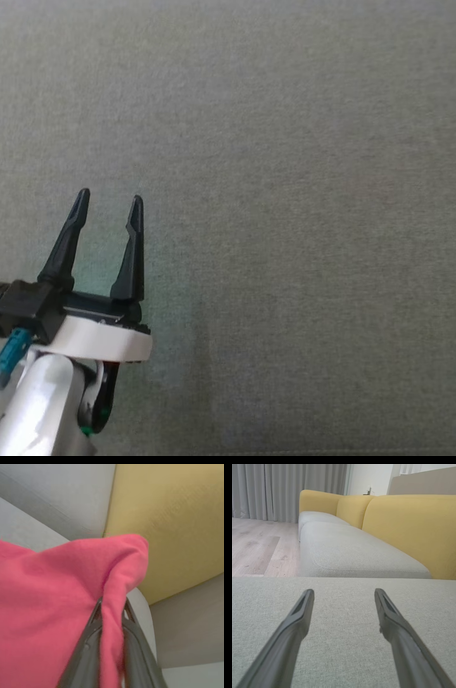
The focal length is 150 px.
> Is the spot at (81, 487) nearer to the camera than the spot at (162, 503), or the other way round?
spot at (162, 503)
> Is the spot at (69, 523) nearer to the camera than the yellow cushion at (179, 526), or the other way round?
yellow cushion at (179, 526)
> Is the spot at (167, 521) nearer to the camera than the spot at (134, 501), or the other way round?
spot at (167, 521)
